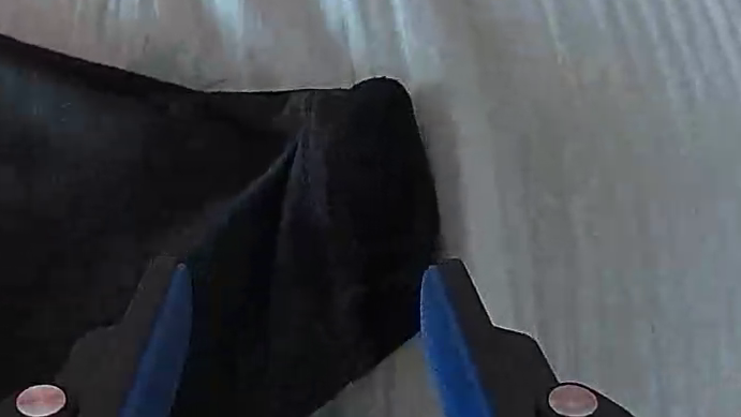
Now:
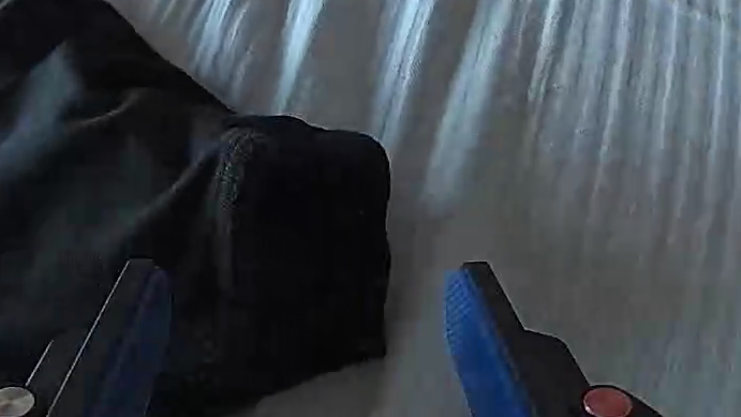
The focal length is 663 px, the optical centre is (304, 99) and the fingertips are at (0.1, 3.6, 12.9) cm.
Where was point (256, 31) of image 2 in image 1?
[179, 11]
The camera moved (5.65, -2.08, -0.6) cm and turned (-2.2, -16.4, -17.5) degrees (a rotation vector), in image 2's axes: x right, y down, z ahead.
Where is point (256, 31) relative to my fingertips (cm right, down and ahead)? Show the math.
Match in image 1: (179, 11)
Lens distortion: small
Corrected for the turn = (179, 11) rotated by (2.2, 16.4, 17.5) degrees = (404, -19)
Shift in x = 404 − 256 = 148 px
Pixels from centre = 404 − 304 = 100 px
Depth = (focal length × move right − pixels from centre × move ahead) / shift = (663 × 5.65 − 100 × (-0.6)) / 148 = (3745.95 − (-60)) / 148 = 3805.95 / 148 = 25.7 cm
Right of the camera = (x − centre x) × depth / focal length = (256 − 304) × 25.7 / 663 = -1.9 cm
Down from the camera = (y − centre y) × depth / focal length = (31 − 99) × 25.7 / 663 = -2.6 cm
From the fingertips = (right, down, depth) − fingertips = (-1.9, -2.6, 25.7) − (0.1, 3.6, 12.9) = (-2.0, -6.2, 12.8) cm
Would the fingertips close on that exact spot? no
